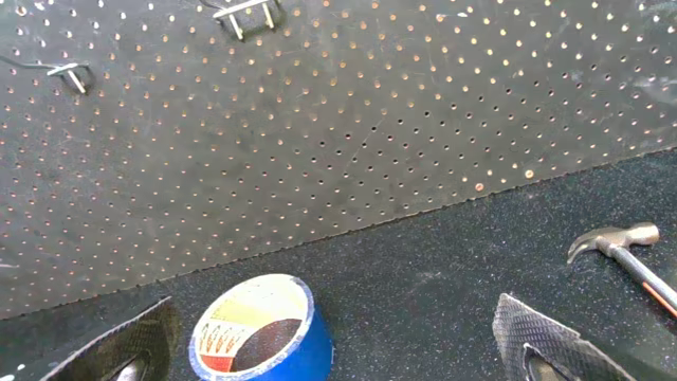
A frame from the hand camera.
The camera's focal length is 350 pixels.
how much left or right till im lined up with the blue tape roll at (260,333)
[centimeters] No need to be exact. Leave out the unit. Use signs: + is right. -7
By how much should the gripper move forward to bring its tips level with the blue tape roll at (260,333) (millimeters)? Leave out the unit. 127
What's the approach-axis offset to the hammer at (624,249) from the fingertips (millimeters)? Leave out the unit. 132
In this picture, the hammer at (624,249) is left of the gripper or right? right
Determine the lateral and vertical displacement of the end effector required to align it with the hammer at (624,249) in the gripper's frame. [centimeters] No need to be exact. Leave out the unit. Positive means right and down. (21, 8)
